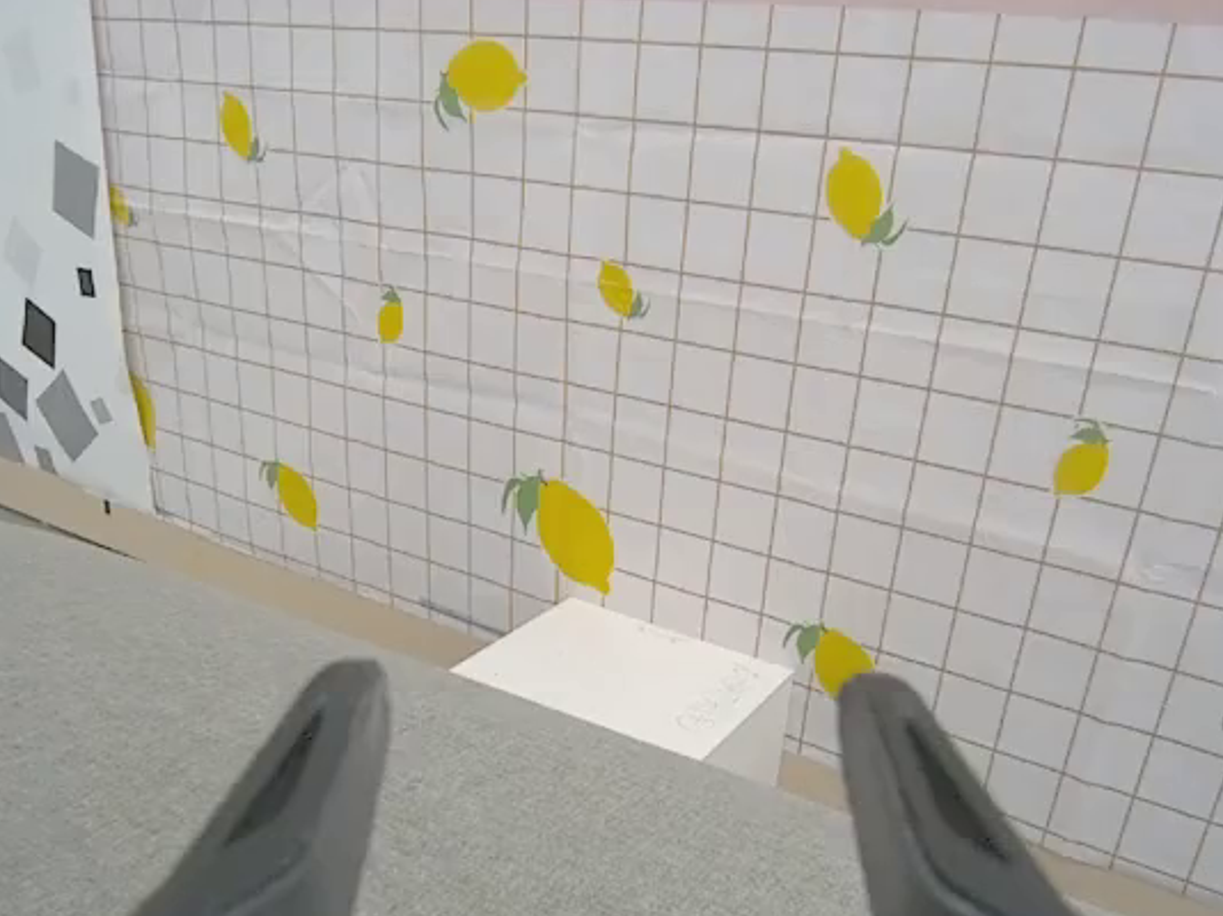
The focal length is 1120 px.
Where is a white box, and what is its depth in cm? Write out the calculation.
Position in the image: (614, 672)
Endpoints: (507, 635), (779, 726)
Span in pixels = sqrt((779 - 507)**2 + (726 - 635)**2) = 287 px
Physical span ~ 23.3 cm
Distance = focal length * physical span / span in pixels = 1120 * 23.3 / 287 = 90.9 cm
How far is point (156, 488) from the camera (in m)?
1.289
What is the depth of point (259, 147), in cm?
102.6
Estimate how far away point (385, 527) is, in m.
1.108
